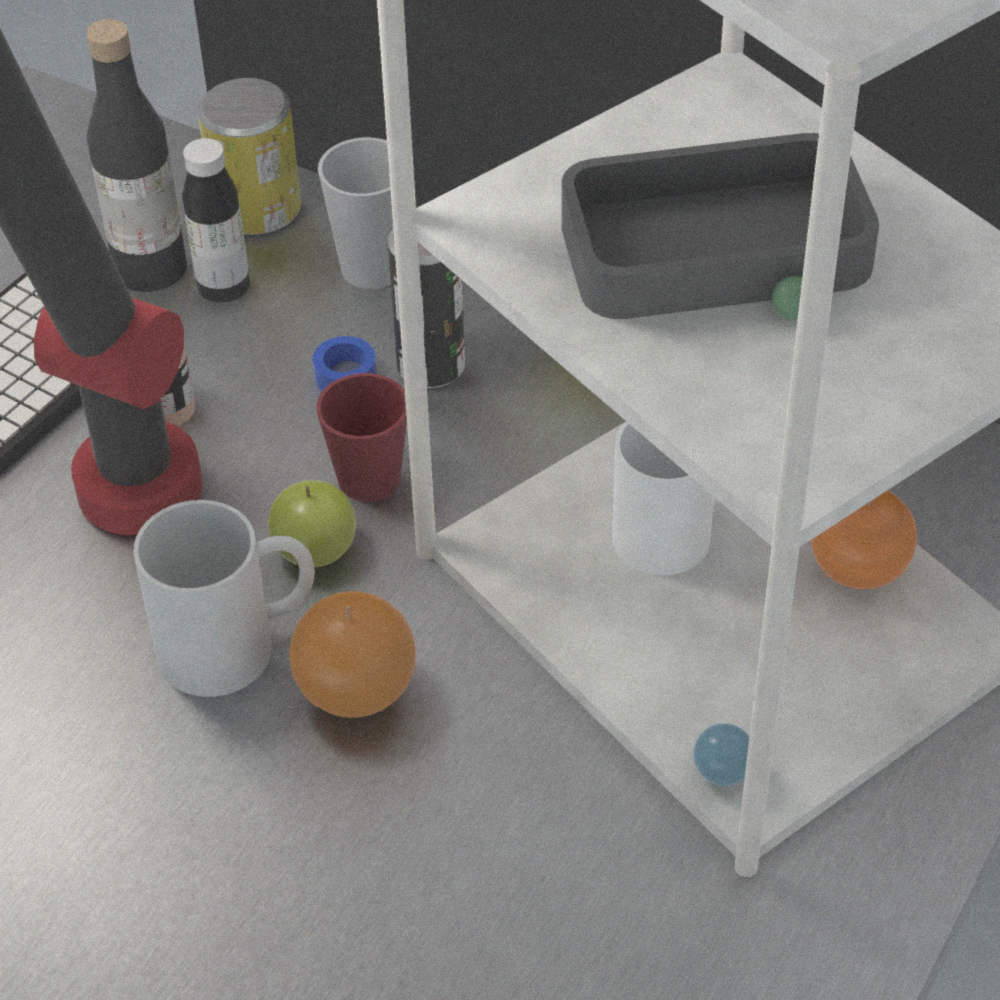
1. depth of the can at (255, 149)
6 feet
2. What depth would a depth sensor at the camera report for the cup at (364, 416)?
5 feet
3. Could you work out the distance between the cup at (364, 416) and the can at (255, 149)?
1 foot
4. If you measured straight from the point at (298, 152) to the mug at (217, 617) with a ruler, what would you get?
3 feet
5. please estimate depth for the point at (780, 109)
5 feet
6. How far is the point at (706, 218) located from the point at (906, 563)?
1 foot
